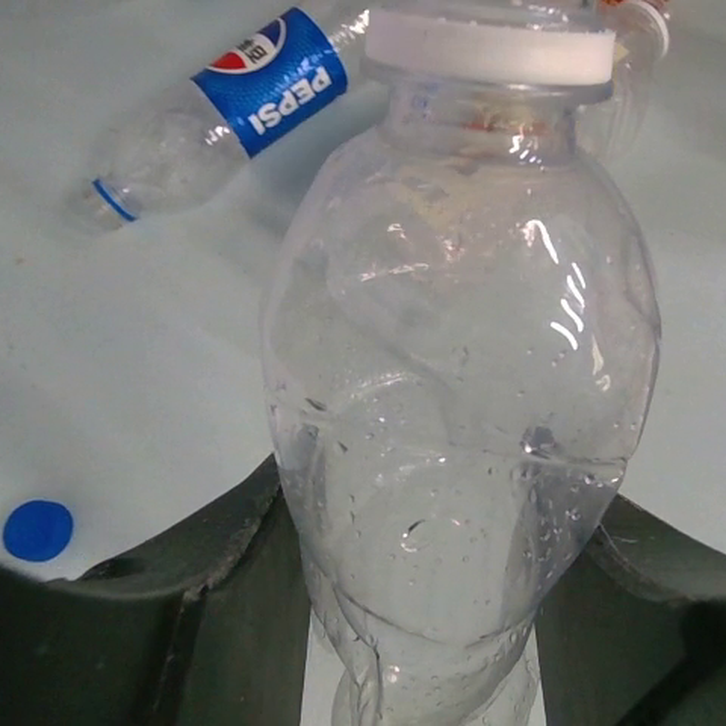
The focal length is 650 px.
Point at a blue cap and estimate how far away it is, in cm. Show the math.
Location: (41, 522)
Opposite edges: (3, 525), (72, 536)
Size in the image = sqrt((72 - 3)**2 + (536 - 525)**2) = 70 px
Real size ~ 3.4 cm
Distance = focal length * real size / size in the image = 650 * 3.4 / 70 = 31.6 cm
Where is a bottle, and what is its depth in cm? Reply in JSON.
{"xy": [474, 495], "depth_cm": 8.1}
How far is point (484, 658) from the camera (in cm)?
8.6
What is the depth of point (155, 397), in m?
0.36
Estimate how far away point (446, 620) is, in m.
0.08
